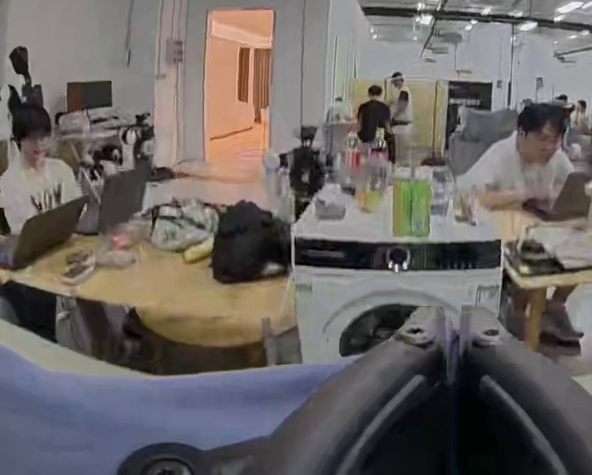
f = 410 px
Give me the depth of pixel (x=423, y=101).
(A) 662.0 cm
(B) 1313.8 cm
A
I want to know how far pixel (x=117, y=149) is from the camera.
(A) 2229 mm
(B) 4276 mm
B
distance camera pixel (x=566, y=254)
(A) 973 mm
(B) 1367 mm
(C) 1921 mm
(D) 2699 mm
A
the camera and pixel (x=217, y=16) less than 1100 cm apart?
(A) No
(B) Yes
B
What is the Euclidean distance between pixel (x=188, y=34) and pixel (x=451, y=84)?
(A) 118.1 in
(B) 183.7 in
B
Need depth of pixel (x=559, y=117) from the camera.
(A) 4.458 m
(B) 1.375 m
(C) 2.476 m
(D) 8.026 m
B
